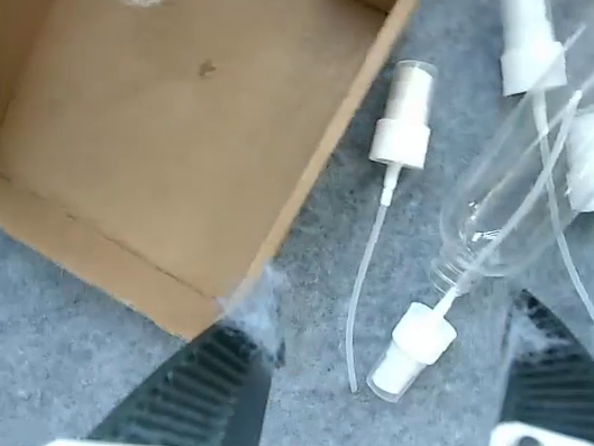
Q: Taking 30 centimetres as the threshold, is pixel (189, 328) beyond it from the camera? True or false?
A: false
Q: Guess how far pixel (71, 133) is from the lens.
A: 24.3 centimetres
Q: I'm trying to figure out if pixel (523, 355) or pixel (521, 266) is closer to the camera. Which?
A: pixel (523, 355)
